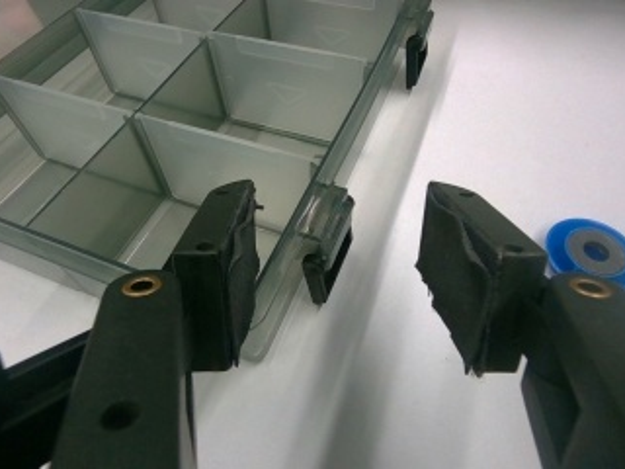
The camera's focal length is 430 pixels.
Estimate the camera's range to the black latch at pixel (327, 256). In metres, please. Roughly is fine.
~0.12 metres
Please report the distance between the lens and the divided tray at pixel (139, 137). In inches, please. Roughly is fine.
~6 inches
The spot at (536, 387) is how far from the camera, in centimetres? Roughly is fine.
~6 centimetres
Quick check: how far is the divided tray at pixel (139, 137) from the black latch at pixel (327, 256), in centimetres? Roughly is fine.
~8 centimetres
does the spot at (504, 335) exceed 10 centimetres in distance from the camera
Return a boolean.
False
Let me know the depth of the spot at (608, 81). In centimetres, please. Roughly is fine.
~21 centimetres
